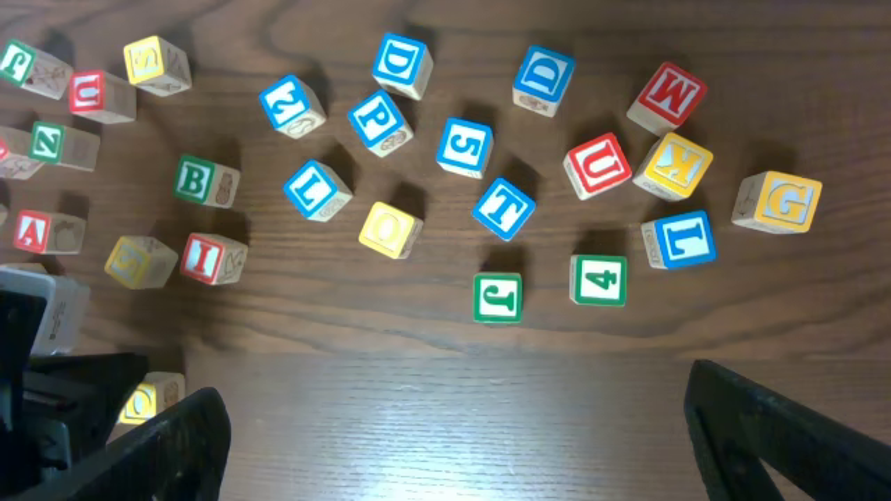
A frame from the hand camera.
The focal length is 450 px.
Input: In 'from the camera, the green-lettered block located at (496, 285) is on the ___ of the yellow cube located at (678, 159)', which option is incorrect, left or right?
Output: right
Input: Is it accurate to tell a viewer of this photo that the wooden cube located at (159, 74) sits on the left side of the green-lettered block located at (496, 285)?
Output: yes
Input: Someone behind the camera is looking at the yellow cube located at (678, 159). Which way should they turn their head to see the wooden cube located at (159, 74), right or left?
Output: left
